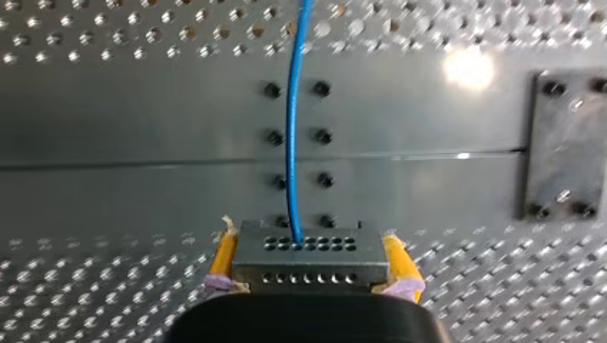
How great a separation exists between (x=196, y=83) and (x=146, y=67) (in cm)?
3.1

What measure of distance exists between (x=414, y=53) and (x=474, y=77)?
0.132ft

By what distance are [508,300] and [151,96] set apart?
283 mm

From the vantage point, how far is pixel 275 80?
10.43 inches

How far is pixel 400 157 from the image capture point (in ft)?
0.915

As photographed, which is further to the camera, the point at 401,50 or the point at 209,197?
the point at 209,197

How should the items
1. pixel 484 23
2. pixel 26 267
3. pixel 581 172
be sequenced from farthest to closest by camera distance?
1. pixel 26 267
2. pixel 581 172
3. pixel 484 23

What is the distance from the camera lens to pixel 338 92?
26.6cm

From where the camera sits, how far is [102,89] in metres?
0.266

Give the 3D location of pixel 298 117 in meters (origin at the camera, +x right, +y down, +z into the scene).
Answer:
(-0.004, -0.041, 0.271)

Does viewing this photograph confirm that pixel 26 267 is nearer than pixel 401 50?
No

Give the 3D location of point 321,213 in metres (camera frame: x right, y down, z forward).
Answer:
(0.011, 0.020, 0.291)

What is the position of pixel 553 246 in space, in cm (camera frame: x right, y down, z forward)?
(17.1, 4.3, 29.9)

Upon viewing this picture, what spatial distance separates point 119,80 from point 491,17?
225 mm

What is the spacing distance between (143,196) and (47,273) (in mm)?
95

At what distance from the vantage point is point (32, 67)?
262 millimetres

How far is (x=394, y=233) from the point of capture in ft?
0.971

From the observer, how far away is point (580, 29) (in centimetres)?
25.5

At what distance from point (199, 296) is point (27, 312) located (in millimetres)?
128

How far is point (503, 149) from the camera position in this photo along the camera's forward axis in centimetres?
27.7

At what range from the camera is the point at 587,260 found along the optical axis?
11.87 inches

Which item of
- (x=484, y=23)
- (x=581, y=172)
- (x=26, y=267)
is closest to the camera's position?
(x=484, y=23)

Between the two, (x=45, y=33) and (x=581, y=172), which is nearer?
(x=45, y=33)
